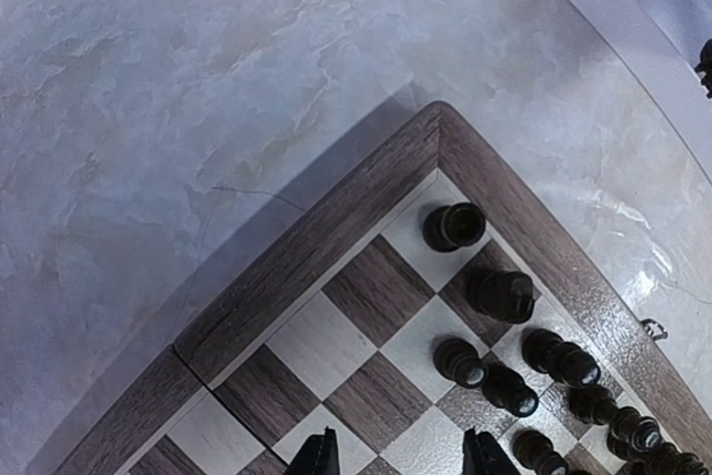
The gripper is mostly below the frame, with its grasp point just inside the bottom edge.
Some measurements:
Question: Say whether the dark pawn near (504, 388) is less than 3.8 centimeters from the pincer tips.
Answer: no

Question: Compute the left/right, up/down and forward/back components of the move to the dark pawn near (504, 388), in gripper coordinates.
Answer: 3.9 centimeters to the right, then 3.1 centimeters down, then 4.9 centimeters forward

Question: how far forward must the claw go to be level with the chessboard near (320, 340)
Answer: 6.4 centimeters

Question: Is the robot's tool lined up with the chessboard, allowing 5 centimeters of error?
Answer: yes

